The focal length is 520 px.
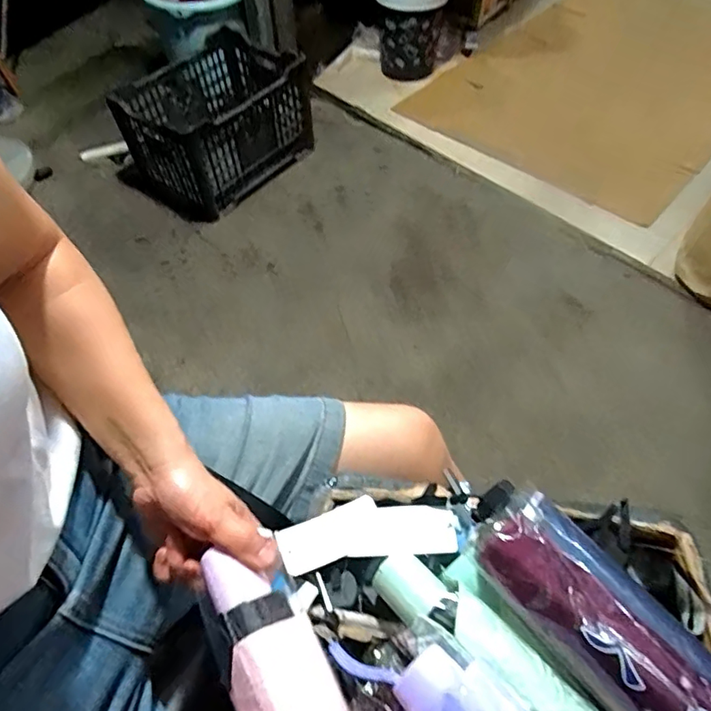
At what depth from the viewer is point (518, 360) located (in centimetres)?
122.9

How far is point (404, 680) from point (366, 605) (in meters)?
0.09

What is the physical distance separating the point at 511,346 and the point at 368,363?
14.03 inches

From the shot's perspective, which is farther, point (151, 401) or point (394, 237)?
point (394, 237)

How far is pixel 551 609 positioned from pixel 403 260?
109.5 cm

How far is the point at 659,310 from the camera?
4.118 ft

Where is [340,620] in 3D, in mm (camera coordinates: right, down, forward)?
(-12, 210, 410)

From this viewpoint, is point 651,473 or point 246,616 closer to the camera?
point 246,616

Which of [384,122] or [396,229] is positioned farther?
[384,122]

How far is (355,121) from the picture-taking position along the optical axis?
1787 mm

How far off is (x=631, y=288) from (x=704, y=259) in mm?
166

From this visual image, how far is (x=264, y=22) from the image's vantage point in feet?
5.34

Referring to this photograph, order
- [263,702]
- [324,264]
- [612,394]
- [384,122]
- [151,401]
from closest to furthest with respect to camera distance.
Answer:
[263,702], [151,401], [612,394], [324,264], [384,122]

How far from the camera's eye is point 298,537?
1.454ft

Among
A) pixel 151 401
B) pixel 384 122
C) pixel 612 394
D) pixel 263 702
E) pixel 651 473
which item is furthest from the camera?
pixel 384 122

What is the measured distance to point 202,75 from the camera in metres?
1.59

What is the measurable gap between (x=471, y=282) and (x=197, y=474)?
41.32 inches

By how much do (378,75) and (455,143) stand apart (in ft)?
1.54

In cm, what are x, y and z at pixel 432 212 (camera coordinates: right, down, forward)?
(21.3, -39.8, 144.4)

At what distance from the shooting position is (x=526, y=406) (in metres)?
1.15

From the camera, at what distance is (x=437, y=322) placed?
1.28 m

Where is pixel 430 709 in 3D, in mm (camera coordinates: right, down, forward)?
(45, 211, 309)

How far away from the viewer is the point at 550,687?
1.072ft
